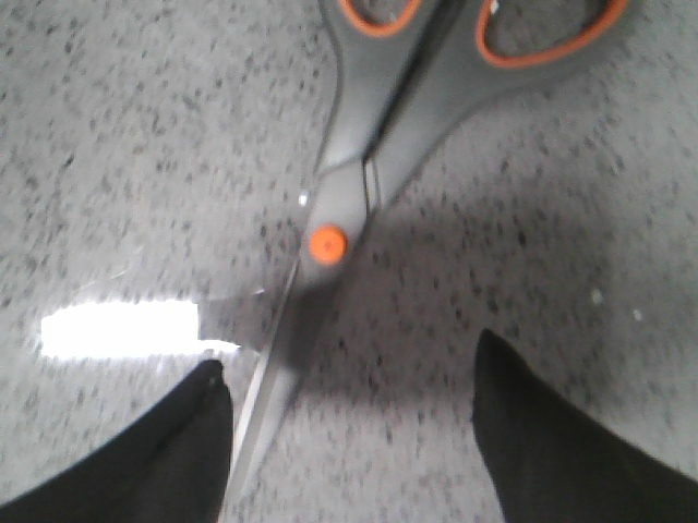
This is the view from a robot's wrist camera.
Does the scissors lie closer than 12 centimetres to the tips of the claw? (yes/no)
Yes
